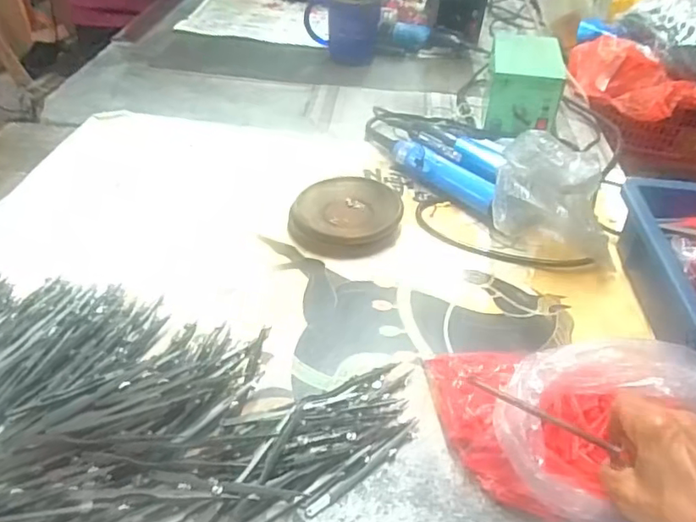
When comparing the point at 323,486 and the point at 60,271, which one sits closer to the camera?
the point at 323,486

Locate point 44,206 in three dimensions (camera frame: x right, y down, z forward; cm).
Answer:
(-33.0, -6.0, 62.0)

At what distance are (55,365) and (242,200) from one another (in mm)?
286

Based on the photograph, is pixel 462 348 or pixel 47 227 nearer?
pixel 462 348

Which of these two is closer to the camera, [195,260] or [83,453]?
[83,453]

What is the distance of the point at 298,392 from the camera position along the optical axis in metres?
0.458

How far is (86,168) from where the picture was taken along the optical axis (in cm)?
68.0

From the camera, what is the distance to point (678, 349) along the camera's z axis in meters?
0.383

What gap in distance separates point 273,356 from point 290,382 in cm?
3.1

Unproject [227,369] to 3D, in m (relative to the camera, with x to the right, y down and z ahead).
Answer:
(-0.092, 0.083, 0.436)

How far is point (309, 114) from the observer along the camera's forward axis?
2.755 feet

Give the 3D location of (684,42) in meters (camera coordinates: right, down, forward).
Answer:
(0.516, -0.335, 0.873)

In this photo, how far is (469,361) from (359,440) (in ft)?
0.389

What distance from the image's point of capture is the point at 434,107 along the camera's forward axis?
86.3 centimetres

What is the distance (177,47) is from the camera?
98.6cm

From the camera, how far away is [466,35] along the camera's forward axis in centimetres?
102.1

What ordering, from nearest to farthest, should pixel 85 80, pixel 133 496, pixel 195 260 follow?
pixel 133 496 < pixel 195 260 < pixel 85 80

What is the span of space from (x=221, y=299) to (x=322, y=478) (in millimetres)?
207

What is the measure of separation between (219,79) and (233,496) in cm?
70.9

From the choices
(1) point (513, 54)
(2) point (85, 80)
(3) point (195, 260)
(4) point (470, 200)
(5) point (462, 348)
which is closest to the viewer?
(5) point (462, 348)

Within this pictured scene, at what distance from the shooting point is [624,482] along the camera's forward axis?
0.330 meters

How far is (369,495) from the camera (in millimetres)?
389

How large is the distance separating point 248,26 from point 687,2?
0.737 meters
